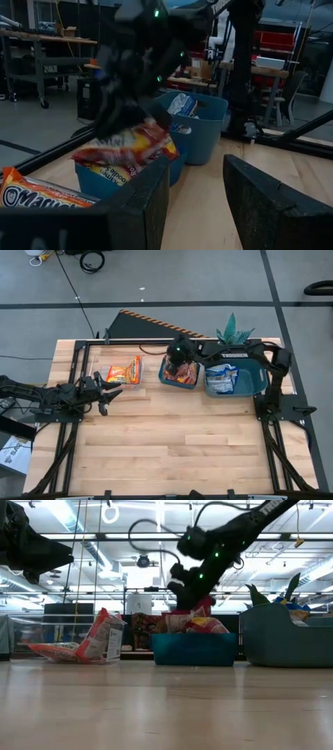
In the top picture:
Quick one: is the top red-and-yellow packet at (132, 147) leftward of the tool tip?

Yes.

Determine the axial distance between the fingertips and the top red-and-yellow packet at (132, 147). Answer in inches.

8.4

